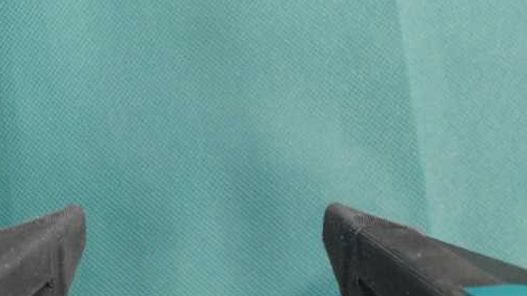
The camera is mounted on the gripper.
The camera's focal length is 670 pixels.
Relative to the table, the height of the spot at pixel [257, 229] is 0.000 metres.
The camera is 0.228 metres above the table.
